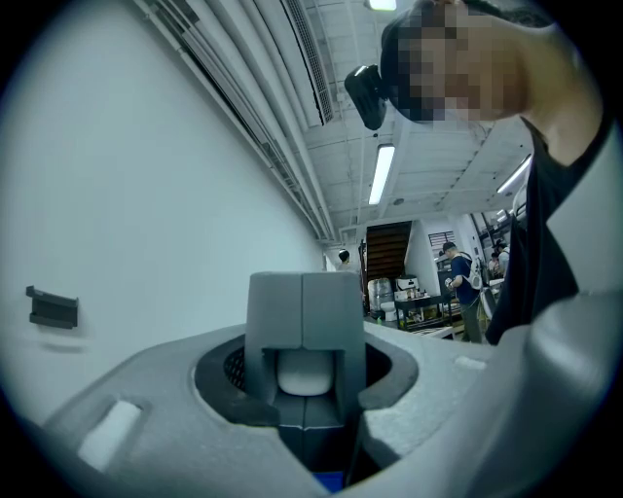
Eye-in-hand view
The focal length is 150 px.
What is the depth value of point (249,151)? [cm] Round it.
about 129 cm
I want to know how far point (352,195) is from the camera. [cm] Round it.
about 259 cm
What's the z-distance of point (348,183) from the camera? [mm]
about 2262 mm
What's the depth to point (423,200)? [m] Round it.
about 2.62 m
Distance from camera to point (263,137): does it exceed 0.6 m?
yes
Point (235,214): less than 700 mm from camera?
no
